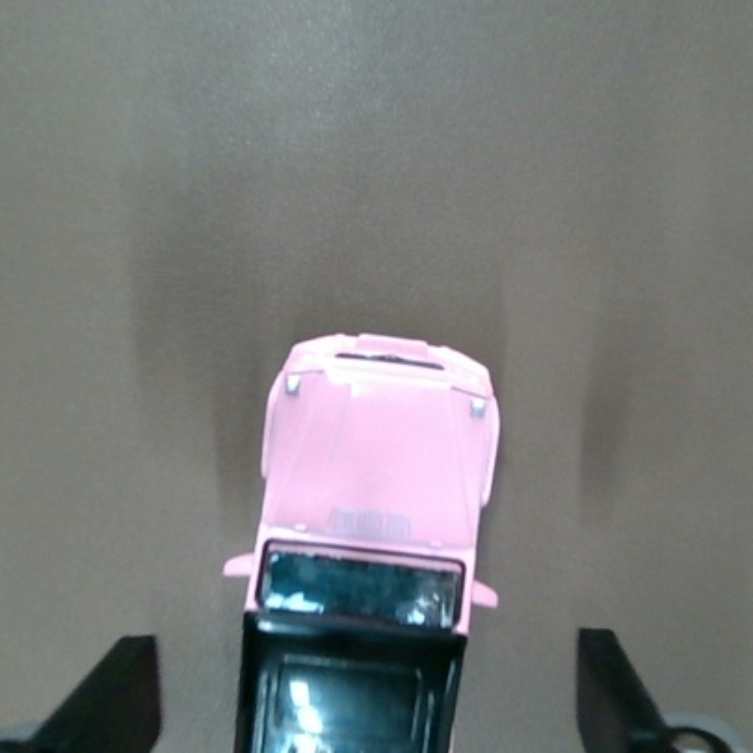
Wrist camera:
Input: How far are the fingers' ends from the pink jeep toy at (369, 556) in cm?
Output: Approximately 3.4 centimeters
